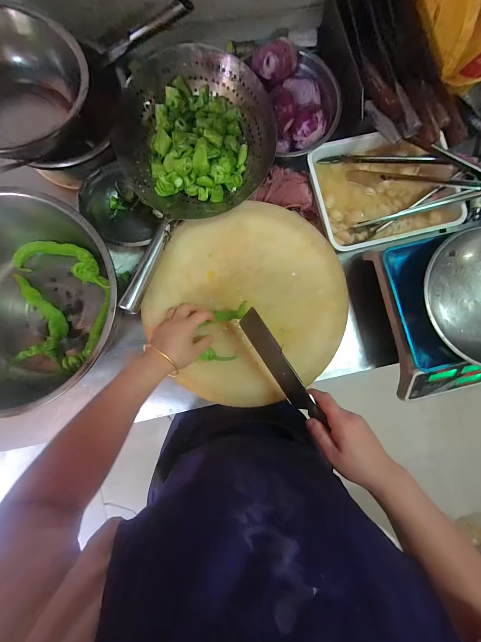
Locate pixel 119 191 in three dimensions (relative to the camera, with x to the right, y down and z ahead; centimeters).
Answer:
(-26.7, -28.5, 53.4)

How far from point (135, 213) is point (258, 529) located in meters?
0.593

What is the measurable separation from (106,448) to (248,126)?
0.610m

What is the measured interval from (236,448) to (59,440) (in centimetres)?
23.1

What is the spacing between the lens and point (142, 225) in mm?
539

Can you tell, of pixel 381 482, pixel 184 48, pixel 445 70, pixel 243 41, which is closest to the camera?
pixel 381 482

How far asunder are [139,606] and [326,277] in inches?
19.80

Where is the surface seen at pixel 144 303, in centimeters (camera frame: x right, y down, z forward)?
(-19.4, -3.6, 48.9)

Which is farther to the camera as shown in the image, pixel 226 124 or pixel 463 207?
pixel 463 207

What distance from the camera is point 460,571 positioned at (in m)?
0.259

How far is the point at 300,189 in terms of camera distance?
21.06 inches

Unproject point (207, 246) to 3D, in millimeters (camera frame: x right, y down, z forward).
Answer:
(-67, -152, 498)

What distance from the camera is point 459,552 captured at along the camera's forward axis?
27.1cm

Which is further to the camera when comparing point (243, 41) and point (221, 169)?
point (243, 41)

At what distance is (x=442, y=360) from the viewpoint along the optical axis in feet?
1.481

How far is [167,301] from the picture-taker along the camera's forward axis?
0.490 meters

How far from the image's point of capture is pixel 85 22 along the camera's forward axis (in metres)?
0.461

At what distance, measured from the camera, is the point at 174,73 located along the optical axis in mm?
451

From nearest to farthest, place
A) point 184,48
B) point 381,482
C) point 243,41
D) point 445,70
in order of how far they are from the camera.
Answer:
point 381,482
point 184,48
point 445,70
point 243,41

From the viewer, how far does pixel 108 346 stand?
0.503 meters

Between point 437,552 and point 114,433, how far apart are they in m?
0.406

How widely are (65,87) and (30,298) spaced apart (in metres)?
0.412

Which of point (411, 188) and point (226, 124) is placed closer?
point (226, 124)
